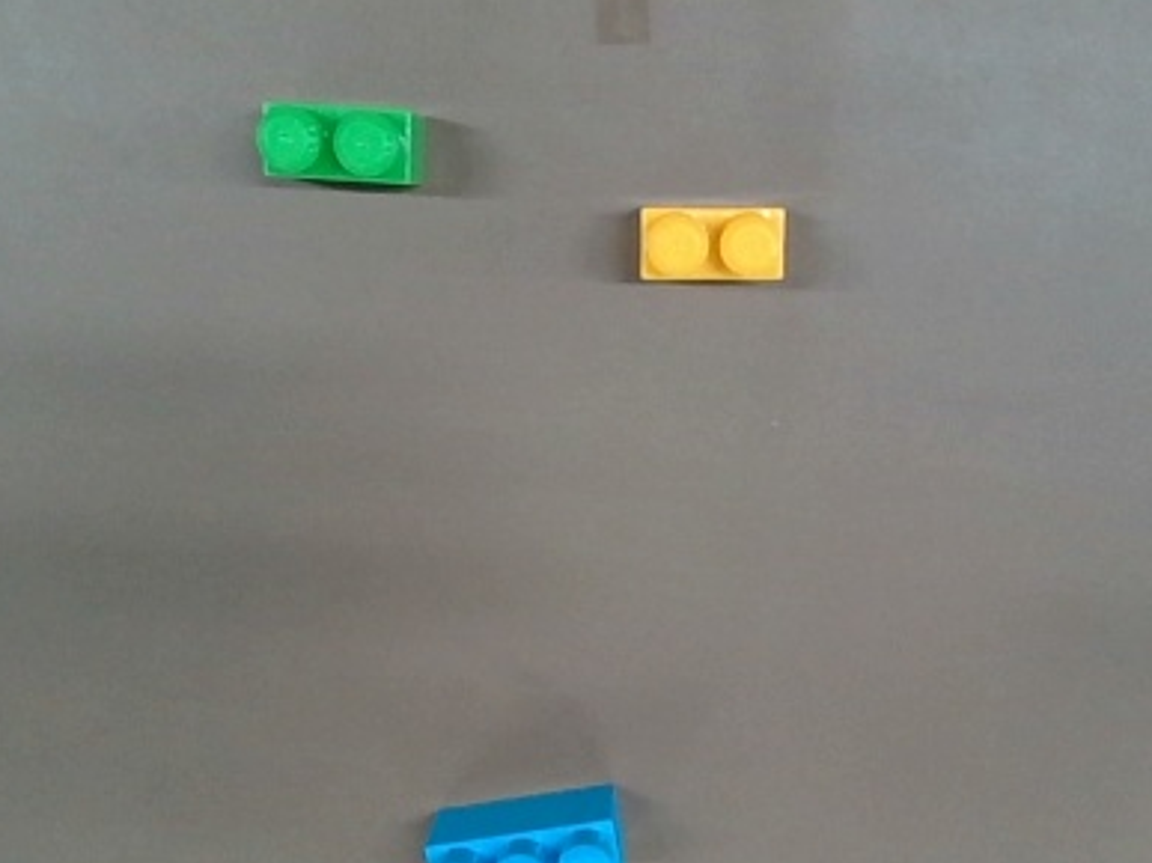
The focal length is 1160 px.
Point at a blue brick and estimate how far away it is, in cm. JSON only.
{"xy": [531, 846], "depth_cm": 56.8}
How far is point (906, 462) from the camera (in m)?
0.563
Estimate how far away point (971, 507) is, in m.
0.569
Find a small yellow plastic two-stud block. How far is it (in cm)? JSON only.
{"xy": [692, 245], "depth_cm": 49.3}
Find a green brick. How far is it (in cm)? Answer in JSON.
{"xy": [308, 141], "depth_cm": 48.4}
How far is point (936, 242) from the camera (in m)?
0.538
